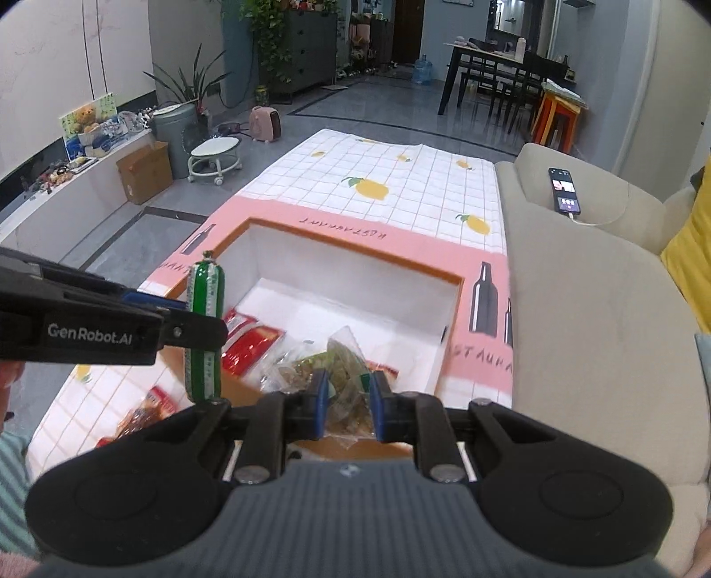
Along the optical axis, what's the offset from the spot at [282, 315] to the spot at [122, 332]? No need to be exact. About -371 mm
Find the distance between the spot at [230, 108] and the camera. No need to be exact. About 2363 mm
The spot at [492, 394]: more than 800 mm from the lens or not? No
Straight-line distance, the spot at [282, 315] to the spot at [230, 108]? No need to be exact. About 2678 mm
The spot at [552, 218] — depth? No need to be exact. About 712 mm
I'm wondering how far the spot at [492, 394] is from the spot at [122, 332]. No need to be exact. About 404 mm
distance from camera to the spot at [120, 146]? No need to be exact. About 1301 mm
